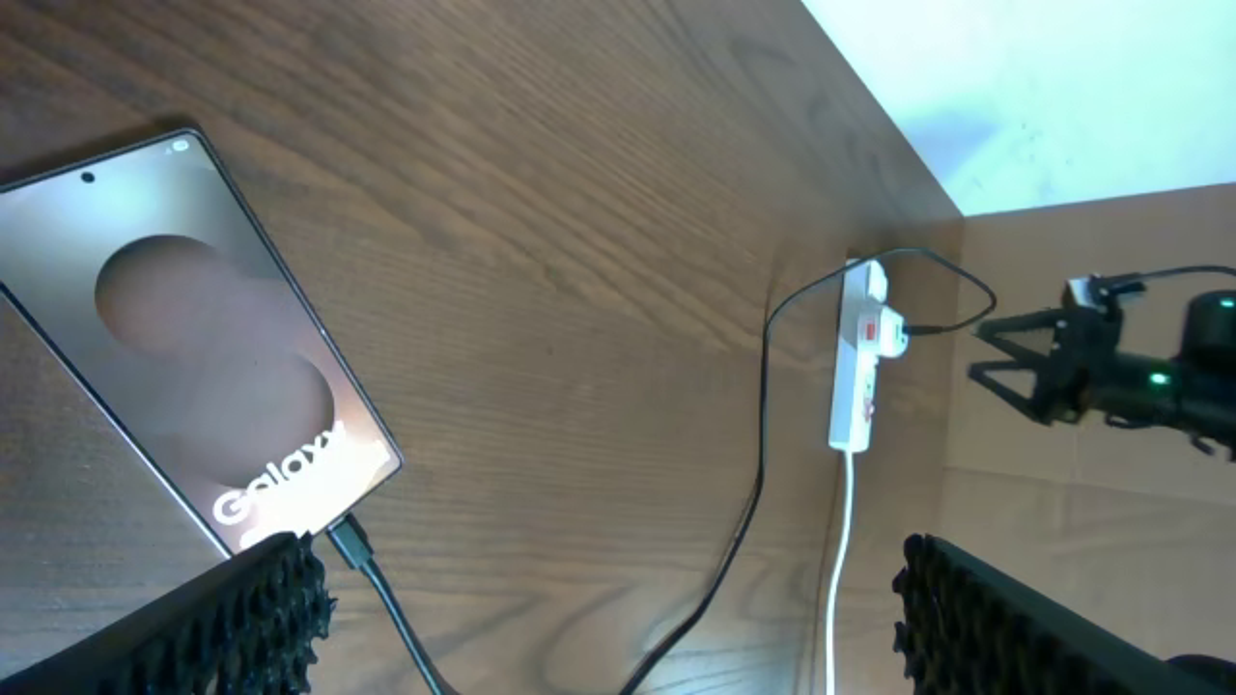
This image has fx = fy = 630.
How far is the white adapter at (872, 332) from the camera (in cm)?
67.1
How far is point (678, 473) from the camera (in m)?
0.466
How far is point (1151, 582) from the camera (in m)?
0.786
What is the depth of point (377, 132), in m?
0.288
